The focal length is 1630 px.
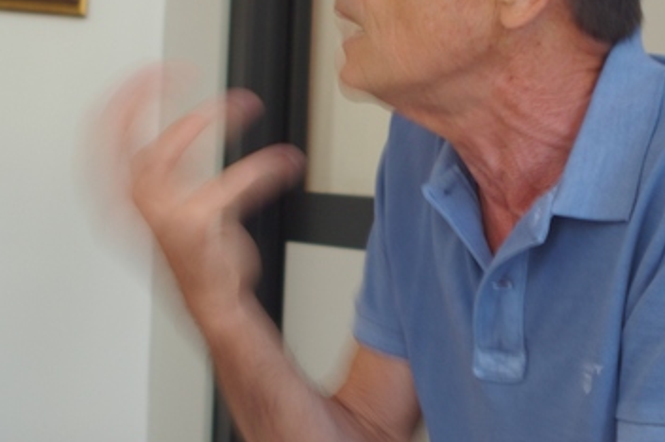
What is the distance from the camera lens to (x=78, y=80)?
14.3ft

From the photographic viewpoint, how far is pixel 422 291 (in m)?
1.62

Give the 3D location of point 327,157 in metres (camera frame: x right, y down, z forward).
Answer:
(-0.01, -0.16, 4.11)

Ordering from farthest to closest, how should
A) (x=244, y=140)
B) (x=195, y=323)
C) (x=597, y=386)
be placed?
1. (x=244, y=140)
2. (x=195, y=323)
3. (x=597, y=386)

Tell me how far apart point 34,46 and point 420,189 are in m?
2.79

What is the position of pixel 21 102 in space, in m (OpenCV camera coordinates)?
(-0.80, -0.30, 4.28)

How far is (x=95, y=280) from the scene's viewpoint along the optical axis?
4.40m

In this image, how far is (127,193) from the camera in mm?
1574

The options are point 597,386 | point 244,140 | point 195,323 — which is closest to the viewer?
point 597,386

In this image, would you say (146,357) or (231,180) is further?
(146,357)

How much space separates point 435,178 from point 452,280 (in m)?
0.10

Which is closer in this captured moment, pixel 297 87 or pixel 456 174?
pixel 456 174

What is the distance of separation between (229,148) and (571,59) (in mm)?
2759

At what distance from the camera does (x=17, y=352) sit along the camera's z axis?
14.2ft

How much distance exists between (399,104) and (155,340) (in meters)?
2.96

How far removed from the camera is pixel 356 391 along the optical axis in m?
1.70

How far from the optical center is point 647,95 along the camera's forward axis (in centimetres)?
142

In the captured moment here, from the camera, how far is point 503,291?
144cm

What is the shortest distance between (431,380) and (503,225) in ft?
0.57

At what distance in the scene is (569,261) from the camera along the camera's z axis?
1.40 meters

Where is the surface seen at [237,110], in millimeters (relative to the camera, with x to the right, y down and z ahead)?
(-93, -108, 1608)

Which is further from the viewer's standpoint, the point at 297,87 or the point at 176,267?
the point at 297,87

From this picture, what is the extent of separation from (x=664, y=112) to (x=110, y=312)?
3.16 meters
